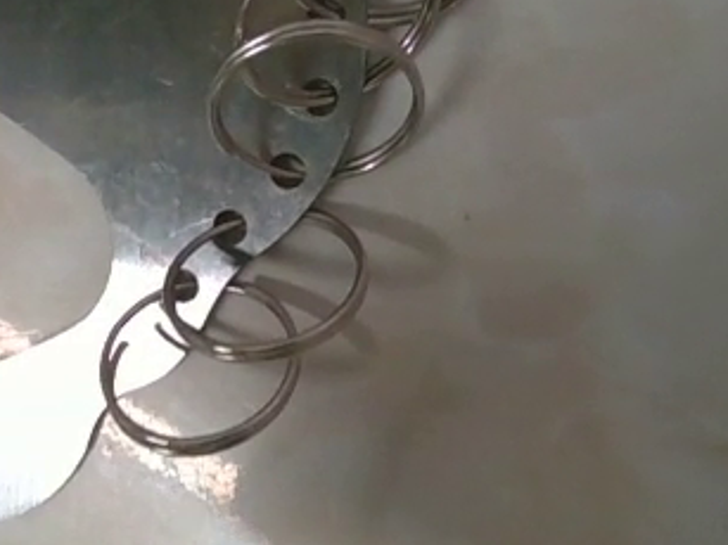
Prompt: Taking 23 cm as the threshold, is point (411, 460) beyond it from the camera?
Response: Nope.

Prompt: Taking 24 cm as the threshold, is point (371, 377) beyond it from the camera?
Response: Nope.

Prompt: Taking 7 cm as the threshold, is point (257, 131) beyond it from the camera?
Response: Yep.

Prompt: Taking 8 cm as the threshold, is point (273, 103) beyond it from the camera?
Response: Yep.

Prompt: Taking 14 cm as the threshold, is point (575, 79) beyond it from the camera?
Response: Nope.

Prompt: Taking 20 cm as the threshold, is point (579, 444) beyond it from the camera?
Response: Nope.

